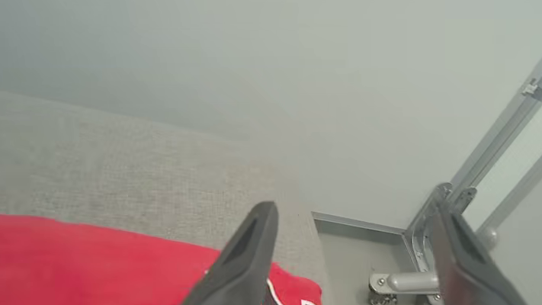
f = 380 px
[request] Tell me the distance from the camera to point <292, 81>. Measure in cm. Digits only.
[reply] 62.6
[request] Work out how far point <440, 93> is from the camera's viewpoint. Measure in cm. Digits only.
[reply] 62.7
[request] What is the distance between the camera and point <505, 62>, in cm? Digits only.
[reply] 58.9
[request] Which of point <7, 109> or point <409, 292> is the shorter distance from the camera?
[reply] point <7, 109>
[request] What depth would a depth sensor at the camera report for point <248, 122>, in cm? Digits only.
[reply] 67.3
